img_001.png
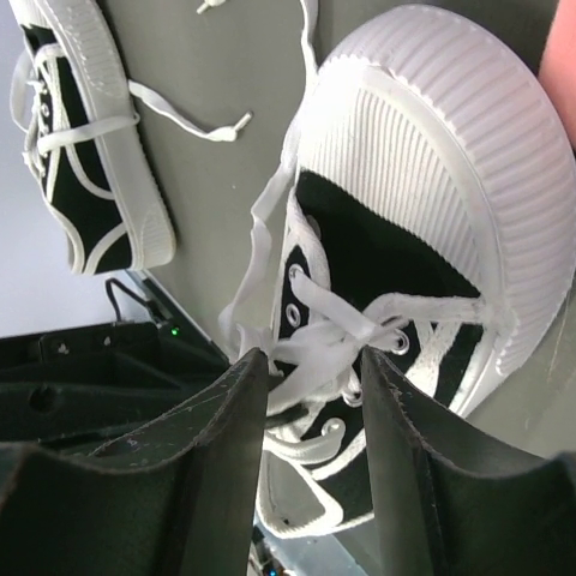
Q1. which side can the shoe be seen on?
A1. right

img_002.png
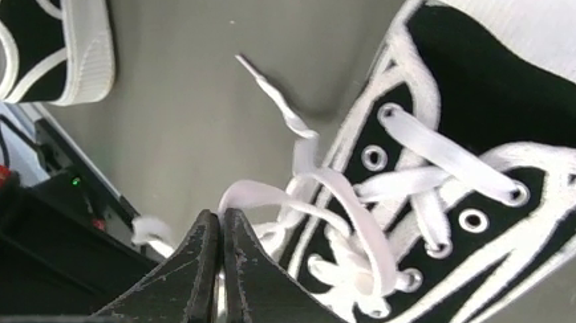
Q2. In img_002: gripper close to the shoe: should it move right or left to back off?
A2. left

